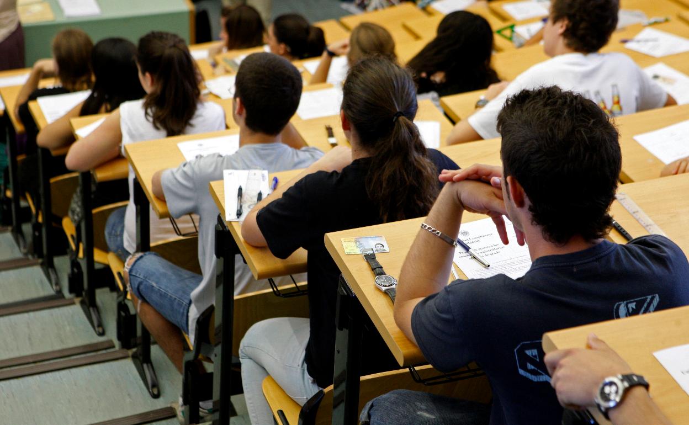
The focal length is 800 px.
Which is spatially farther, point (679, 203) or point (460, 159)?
point (460, 159)

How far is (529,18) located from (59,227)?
127 inches

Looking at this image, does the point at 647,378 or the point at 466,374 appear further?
the point at 466,374

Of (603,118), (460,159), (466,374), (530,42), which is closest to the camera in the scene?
(603,118)

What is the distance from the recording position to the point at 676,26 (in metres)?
4.11

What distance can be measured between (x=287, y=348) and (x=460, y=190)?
2.46 feet

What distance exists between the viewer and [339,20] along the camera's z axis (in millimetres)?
6547

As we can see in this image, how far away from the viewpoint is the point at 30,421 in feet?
8.86

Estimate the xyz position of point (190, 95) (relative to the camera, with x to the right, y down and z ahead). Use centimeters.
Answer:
(-56, -42, 289)

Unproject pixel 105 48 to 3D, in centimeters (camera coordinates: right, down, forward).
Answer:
(-94, -64, 313)

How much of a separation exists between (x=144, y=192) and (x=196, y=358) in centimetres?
55

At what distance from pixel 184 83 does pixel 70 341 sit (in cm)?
114

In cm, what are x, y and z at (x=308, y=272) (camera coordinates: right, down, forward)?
(-9, 15, 198)

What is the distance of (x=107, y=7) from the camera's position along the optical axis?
243 inches

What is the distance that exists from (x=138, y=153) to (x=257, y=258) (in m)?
0.81

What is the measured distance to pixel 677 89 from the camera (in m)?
3.25

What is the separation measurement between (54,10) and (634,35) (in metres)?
4.20

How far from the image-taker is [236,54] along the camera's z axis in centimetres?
459

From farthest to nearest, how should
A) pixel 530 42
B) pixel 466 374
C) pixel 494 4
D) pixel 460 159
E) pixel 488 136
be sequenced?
pixel 494 4 → pixel 530 42 → pixel 488 136 → pixel 460 159 → pixel 466 374

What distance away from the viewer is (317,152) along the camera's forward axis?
2447mm

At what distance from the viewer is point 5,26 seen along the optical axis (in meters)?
5.32

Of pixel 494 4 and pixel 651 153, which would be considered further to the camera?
pixel 494 4

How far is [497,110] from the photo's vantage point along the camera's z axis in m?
2.74
